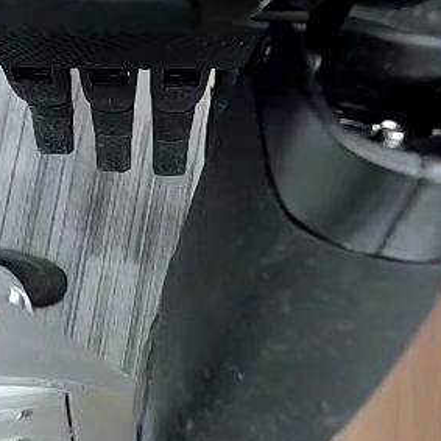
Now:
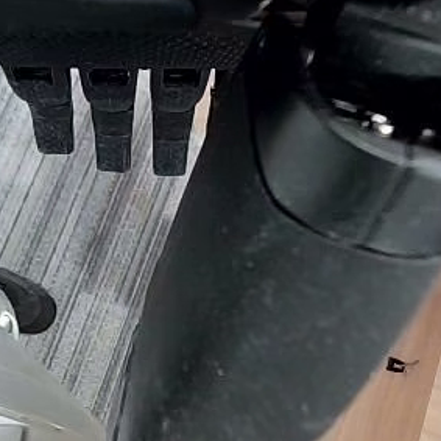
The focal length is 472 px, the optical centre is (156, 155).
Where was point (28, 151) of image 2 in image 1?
[6, 128]
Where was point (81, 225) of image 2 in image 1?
[75, 190]
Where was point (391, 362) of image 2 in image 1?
hidden
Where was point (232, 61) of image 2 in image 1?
on the gripper
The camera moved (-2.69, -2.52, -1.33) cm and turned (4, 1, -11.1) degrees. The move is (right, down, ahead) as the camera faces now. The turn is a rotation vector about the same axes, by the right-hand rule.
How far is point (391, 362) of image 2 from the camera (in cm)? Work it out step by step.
In image 1: hidden, so can't triangulate
Estimated depth ≈ 73.9 cm
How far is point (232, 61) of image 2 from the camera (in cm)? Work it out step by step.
In image 1: it moves with the camera, so can't triangulate
Estimated depth ≈ 8.8 cm
